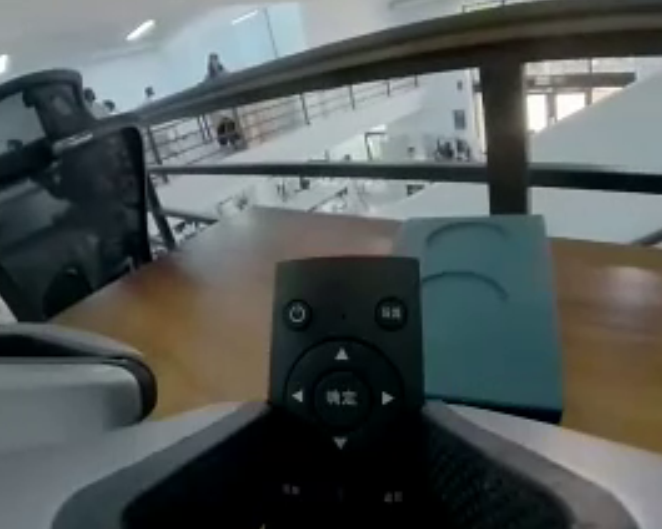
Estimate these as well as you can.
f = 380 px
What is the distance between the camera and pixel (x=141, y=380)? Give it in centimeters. 12.7 cm.
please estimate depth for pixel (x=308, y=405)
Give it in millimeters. 100 mm.
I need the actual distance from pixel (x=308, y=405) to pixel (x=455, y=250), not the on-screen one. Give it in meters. 0.268 m.
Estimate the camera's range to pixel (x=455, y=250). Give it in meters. 0.334 m.
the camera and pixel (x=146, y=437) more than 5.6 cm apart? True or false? True.
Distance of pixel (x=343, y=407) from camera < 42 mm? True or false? False.
